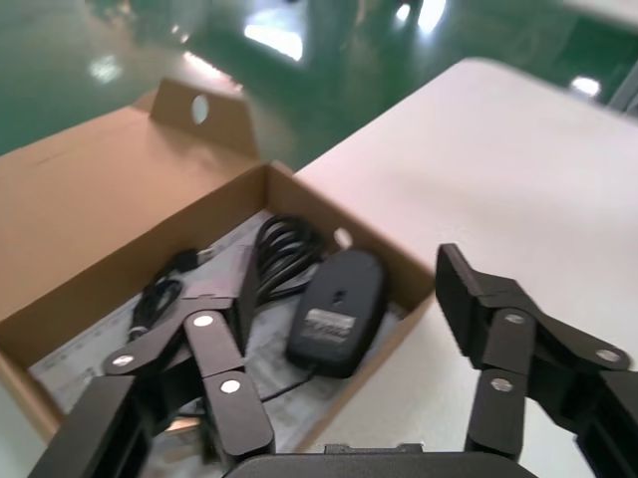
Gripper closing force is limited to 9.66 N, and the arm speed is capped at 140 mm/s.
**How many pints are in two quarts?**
There are four pints in two quarts.

**Estimate how far the point seen at (339,309) lies from the box seen at (43,224) in the physical scene.**
0.224 m

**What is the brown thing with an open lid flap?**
A cardboard box

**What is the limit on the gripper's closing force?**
The gripper's closing force is limited to 9.66 N.

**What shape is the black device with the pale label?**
It is roughly a rectangle with rounded corners.

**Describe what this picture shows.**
A robot gripper is held open over a white table, with an open cardboard box holding a black device and coiled cables between and beside its fingers.

